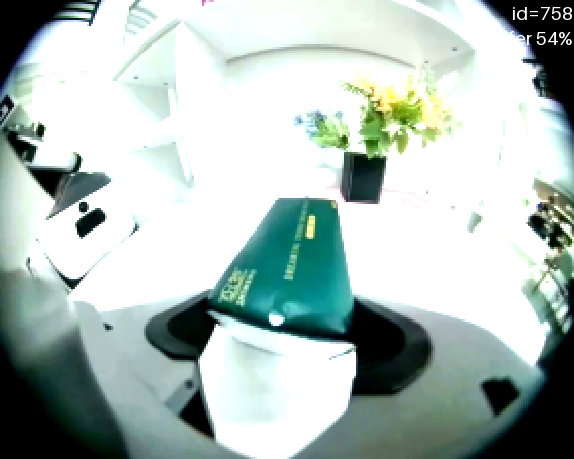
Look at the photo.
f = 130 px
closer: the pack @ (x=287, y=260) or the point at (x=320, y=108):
the pack @ (x=287, y=260)
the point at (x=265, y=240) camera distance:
11.3 cm
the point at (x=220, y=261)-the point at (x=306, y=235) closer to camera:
the point at (x=306, y=235)
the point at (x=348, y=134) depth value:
29.0 cm
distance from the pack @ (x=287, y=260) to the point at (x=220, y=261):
14.4 cm
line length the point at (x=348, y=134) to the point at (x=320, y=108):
10.2 cm
